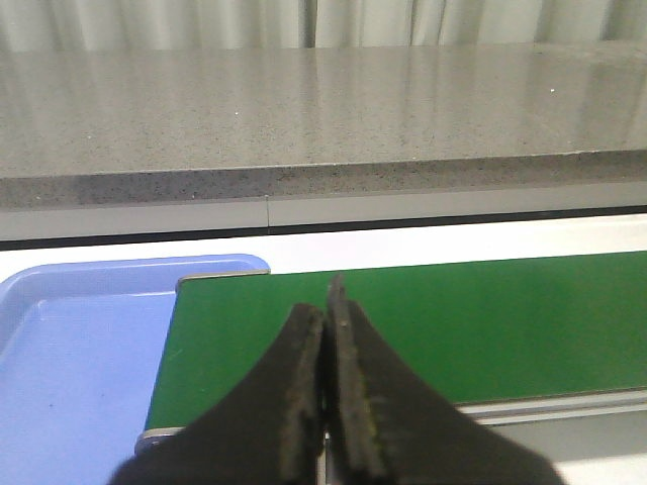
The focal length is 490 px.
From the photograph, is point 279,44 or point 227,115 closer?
point 227,115

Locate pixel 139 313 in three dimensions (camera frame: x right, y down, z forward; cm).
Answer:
(-18.1, 9.1, 48.6)

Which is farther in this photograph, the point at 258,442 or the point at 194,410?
the point at 194,410

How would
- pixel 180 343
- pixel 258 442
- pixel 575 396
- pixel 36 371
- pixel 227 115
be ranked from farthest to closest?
pixel 227 115
pixel 36 371
pixel 180 343
pixel 575 396
pixel 258 442

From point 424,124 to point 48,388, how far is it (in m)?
0.526

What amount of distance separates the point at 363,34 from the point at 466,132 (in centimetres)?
56.4

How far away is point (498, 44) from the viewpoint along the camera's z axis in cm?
113.7

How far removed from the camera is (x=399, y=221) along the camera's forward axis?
624 millimetres

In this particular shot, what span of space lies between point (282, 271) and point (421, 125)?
289 millimetres

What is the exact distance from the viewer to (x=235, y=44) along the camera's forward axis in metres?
1.095

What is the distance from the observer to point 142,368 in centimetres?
42.7

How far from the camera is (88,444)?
0.364 m

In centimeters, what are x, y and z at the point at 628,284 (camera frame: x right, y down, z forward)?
(25.2, 5.3, 41.4)

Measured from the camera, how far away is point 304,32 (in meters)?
1.104

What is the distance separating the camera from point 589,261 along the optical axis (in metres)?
0.444

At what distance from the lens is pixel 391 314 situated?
1.279 ft

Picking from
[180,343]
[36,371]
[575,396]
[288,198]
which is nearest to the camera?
[575,396]

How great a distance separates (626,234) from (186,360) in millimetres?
538

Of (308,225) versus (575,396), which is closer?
(575,396)

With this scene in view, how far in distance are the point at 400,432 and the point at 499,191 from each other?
59.0 cm

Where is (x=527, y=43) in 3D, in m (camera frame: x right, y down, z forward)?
(0.460, -0.400, 1.134)

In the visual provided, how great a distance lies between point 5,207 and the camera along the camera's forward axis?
0.560 metres
